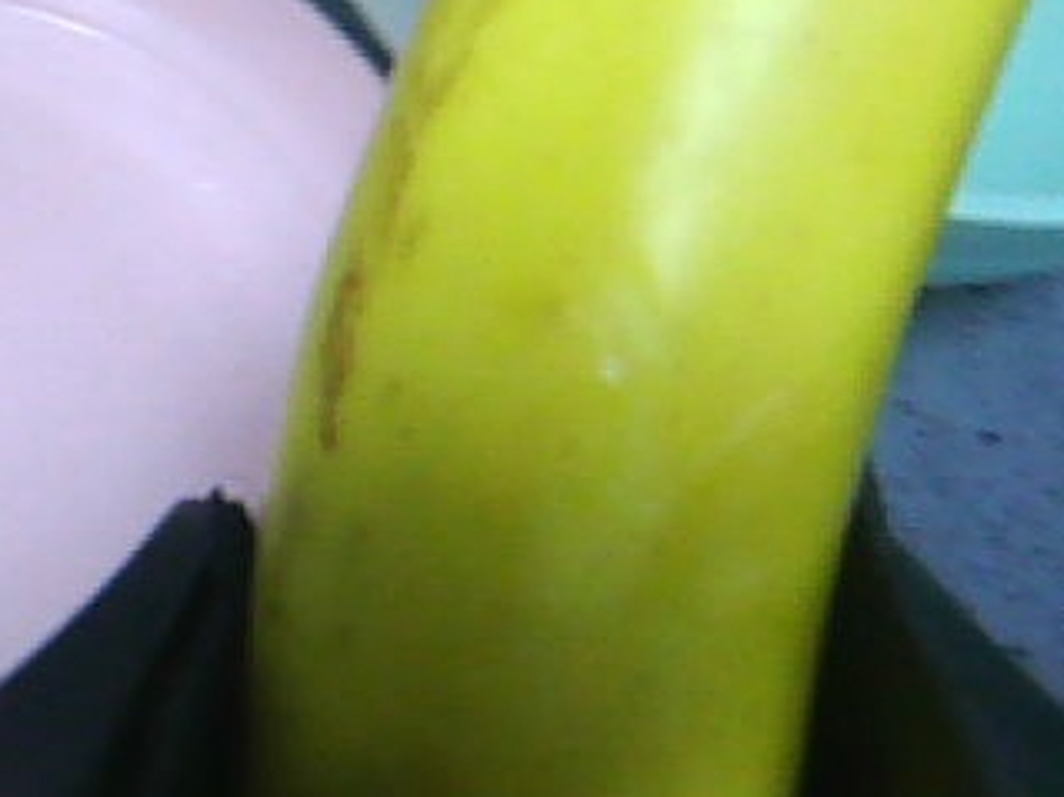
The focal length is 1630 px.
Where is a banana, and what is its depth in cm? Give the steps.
Location: (705, 58)
Edges: (343, 237), (881, 391)
Size in pixels = √((881 − 343)² + (391 − 237)²) = 560 px
Actual size ≈ 3.6 cm
Distance from the camera = focal length × actual size ÷ size in pixels = 1630 × 3.6 ÷ 560 = 10.5 cm
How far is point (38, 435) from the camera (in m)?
0.244
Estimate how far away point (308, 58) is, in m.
0.252
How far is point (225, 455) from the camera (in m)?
0.245
